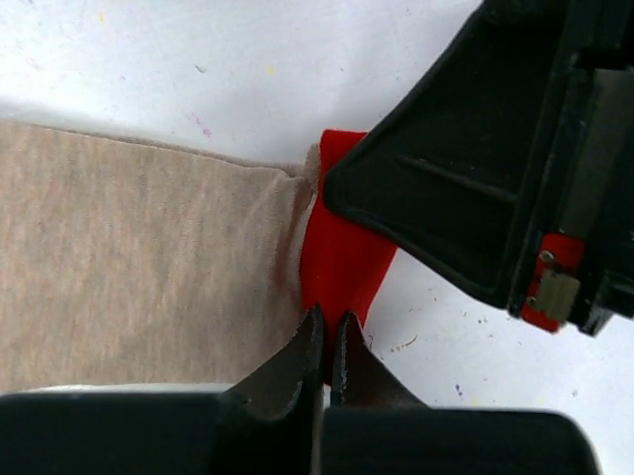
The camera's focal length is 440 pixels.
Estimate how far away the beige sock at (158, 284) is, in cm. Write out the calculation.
True size ≈ 8.1 cm
Edge pixels: (158, 147), (158, 381)
Size in the image = 381 − 147 = 234 px
Distance from the camera = focal length × true size ÷ size in the image = 440 × 8.1 ÷ 234 = 15.2 cm
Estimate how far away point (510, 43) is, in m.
0.09
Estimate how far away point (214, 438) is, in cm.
3.4
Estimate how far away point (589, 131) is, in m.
0.07
